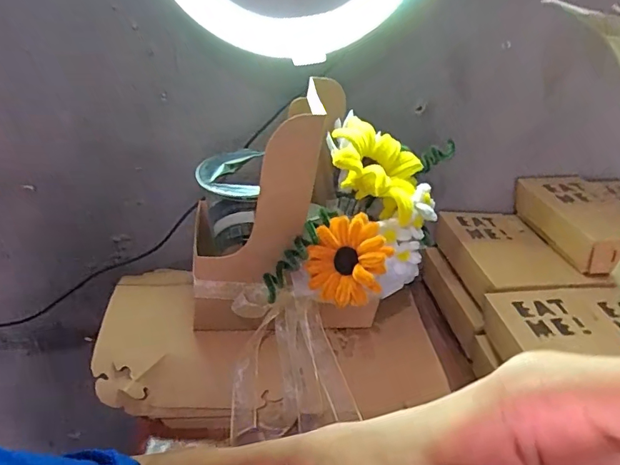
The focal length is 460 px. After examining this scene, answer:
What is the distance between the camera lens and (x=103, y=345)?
428mm

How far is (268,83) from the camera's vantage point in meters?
0.47

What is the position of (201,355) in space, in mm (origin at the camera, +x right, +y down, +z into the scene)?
(-101, 115, 433)

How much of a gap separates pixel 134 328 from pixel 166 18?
28.7 cm

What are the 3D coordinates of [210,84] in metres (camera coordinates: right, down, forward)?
(-0.104, -0.154, 0.483)

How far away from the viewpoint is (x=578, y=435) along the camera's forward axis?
10.7cm

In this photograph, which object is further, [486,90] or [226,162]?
[486,90]

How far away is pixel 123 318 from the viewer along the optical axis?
1.490 feet

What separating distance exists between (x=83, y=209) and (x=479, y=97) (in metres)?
0.47

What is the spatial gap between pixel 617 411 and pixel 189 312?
1.364 feet

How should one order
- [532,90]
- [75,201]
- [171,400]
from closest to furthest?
1. [171,400]
2. [75,201]
3. [532,90]

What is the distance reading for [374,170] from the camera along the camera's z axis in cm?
38.9

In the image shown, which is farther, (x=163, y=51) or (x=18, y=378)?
(x=18, y=378)

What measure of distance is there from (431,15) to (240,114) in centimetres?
22.3

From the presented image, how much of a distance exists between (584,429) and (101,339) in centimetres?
41.9

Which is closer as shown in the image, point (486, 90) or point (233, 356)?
point (233, 356)

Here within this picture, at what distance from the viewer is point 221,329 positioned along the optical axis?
455mm

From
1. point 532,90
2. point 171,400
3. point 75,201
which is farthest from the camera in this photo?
point 532,90

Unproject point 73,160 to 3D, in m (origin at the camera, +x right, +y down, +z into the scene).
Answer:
(-0.247, -0.075, 0.485)

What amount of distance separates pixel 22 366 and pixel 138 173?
12.65 inches

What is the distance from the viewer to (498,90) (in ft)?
1.82

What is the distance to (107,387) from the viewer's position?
0.41 metres

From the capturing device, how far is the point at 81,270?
56.4 cm
